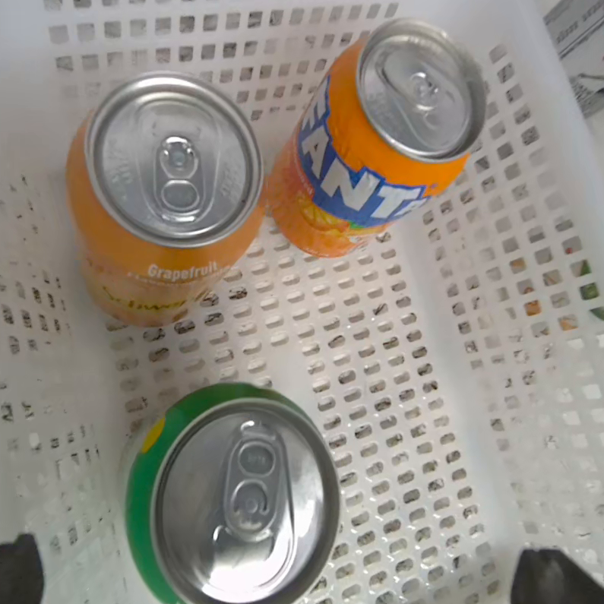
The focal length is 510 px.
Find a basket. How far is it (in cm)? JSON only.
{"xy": [473, 355], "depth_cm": 27.8}
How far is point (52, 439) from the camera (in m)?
0.183
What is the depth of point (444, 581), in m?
0.272
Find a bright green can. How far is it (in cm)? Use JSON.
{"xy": [230, 482], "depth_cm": 14.1}
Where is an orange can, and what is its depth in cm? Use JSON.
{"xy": [164, 166], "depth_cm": 15.4}
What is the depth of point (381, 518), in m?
0.270
